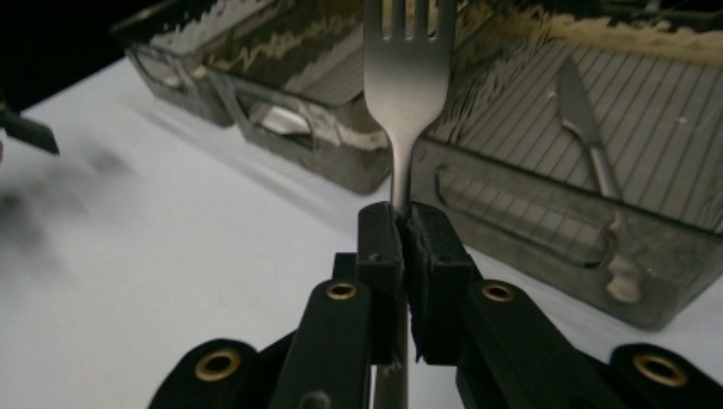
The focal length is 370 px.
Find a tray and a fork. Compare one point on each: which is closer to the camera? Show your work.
Tray: at (505, 172), depth ≈ 15.5 cm
Fork: at (408, 55), depth ≈ 8.7 cm
Comparison: 8.7 < 15.5
Closer: fork
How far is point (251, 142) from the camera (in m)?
0.33
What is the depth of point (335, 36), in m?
0.40
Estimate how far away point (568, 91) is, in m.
0.29
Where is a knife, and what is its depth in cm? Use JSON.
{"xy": [578, 120], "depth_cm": 26.5}
